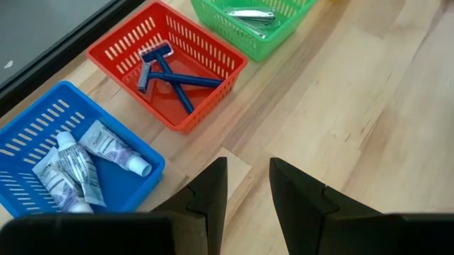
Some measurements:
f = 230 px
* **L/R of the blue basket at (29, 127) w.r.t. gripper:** Left.
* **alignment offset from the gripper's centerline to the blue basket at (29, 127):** Left: 218 millimetres; down: 24 millimetres.
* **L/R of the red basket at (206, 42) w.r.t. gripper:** Left.
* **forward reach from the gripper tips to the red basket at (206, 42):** 195 millimetres.
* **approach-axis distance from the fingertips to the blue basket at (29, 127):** 125 millimetres.
